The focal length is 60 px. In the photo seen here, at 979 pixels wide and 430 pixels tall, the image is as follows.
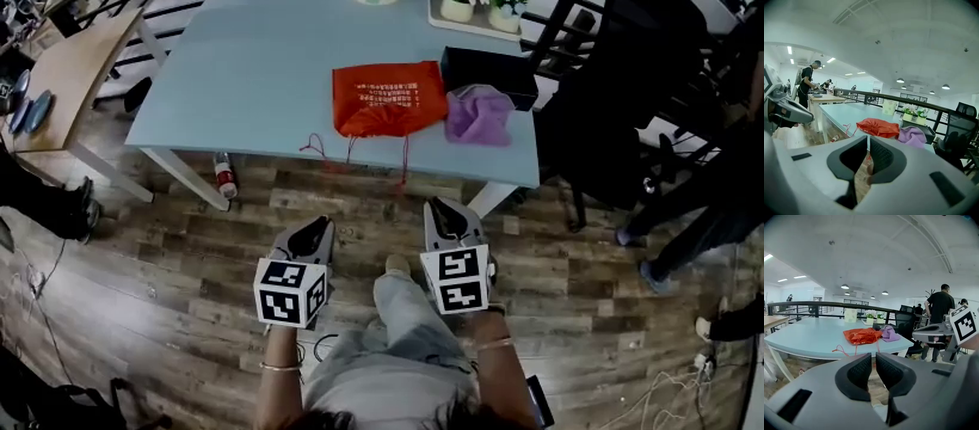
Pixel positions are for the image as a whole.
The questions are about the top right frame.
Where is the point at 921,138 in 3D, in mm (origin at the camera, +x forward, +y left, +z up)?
(303, -300, -190)

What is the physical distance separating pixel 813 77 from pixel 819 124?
4920mm

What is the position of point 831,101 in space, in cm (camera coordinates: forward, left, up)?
(123.8, 88.1, 13.0)

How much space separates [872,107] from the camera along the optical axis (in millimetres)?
1069

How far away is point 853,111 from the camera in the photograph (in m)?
0.71

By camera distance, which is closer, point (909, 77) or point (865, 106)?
point (865, 106)

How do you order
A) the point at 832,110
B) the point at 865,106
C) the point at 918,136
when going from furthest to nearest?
the point at 865,106, the point at 832,110, the point at 918,136

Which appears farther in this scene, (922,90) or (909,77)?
(922,90)

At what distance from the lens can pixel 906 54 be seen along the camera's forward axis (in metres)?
2.41

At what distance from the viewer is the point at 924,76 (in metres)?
3.69

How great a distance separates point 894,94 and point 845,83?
17.279ft

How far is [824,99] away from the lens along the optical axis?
3.722 feet

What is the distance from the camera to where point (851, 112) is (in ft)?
2.24

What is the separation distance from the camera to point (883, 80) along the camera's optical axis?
4663 mm

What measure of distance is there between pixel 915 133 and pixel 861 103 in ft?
3.67

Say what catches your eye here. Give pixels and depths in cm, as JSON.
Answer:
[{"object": "bag", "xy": [878, 127], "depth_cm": 32.0}]

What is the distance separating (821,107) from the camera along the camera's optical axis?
64.7 cm

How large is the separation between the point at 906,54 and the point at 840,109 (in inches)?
156.37
